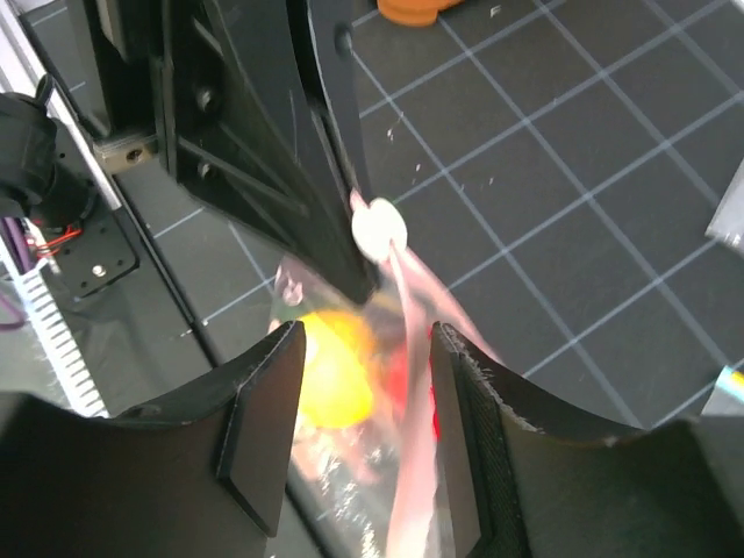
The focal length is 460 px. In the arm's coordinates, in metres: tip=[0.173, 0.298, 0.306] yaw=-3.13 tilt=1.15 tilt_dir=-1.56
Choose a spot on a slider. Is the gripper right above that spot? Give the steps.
Slider: pixel (379, 229)
Spot straight below the gripper: (371, 381)
Error right in the image ≈ 0.004 m
Error up in the image ≈ 0.030 m
Image right, in the arm's axes = (cos(yaw), sin(yaw)) = (cos(-3.13), sin(-3.13)) = (-1.000, -0.012)
Image up, in the arm's axes = (-sin(yaw), cos(yaw)) = (0.012, -1.000)
Move = error right × image right + error up × image up = 0.004 × (-1.000, -0.012) + 0.030 × (0.012, -1.000) = (-0.004, -0.030) m
Goal = tip + move = (0.173, 0.298) + (-0.004, -0.030) = (0.169, 0.268) m
Length of the move = √((-0.004)² + (-0.030)²) = 0.030 m
Lined up (within 0.02 m)? 0.030 ≥ 0.02, so no
